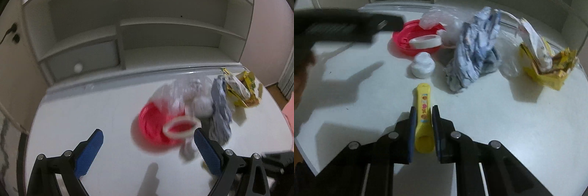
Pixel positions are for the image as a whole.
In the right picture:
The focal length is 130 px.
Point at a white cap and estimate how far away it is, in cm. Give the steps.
Pixel: (423, 66)
Opposite edges: (416, 77), (429, 54)
Apparent span = √((429 − 416)² + (77 − 54)²) = 26 px
Physical span ≈ 3.5 cm
Distance from the camera = focal length × physical span / apparent span = 130 × 3.5 / 26 = 17.5 cm
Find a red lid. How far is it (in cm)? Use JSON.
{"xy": [412, 29], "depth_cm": 21.3}
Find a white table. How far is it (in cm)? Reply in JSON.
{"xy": [508, 131], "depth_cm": 11.3}
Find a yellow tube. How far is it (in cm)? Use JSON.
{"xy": [424, 120], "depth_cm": 12.3}
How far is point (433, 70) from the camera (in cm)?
16.9
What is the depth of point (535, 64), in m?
0.131
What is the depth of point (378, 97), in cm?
15.3
